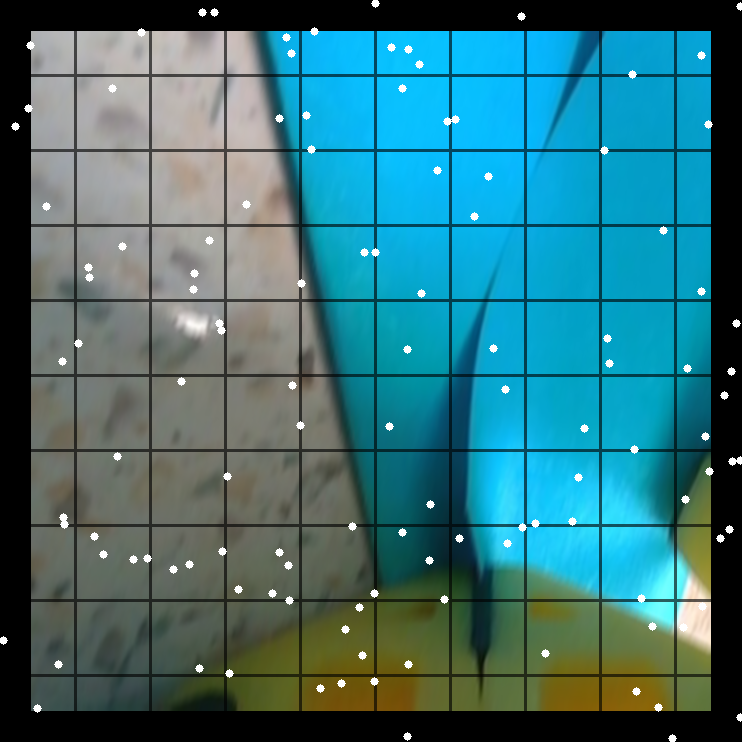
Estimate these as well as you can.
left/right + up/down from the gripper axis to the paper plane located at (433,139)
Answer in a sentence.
The sideways and vertical offset from the gripper's axis to the paper plane located at (433,139) is 0.4 centimetres to the left and 5.7 centimetres up.

